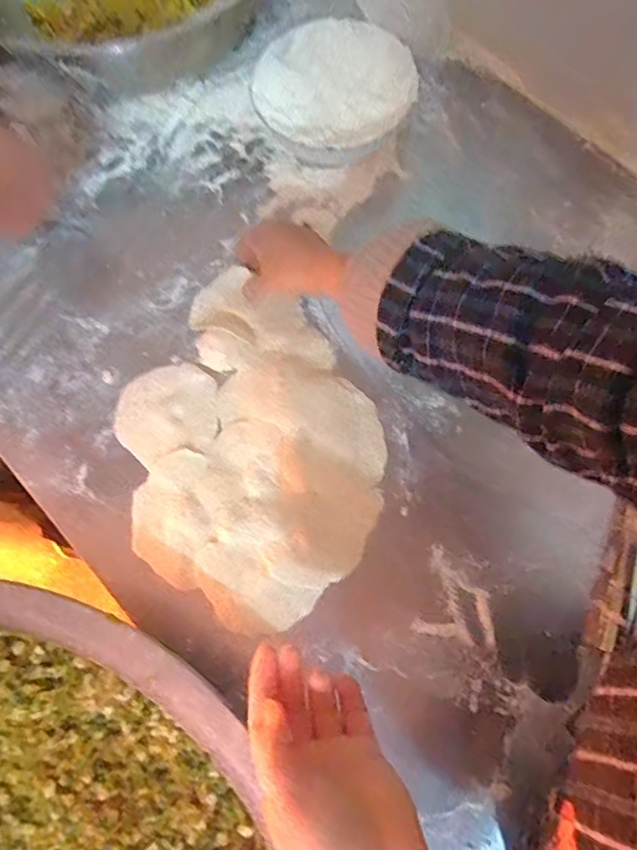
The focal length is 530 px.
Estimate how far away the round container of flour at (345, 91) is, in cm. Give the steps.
Edges: (249, 91), (418, 91)
Physical span ≈ 18.6 cm
Span in the image = 418 - 249 = 169 px
Distance = focal length · physical span / span in the image = 530 · 18.6 / 169 = 58.3 cm
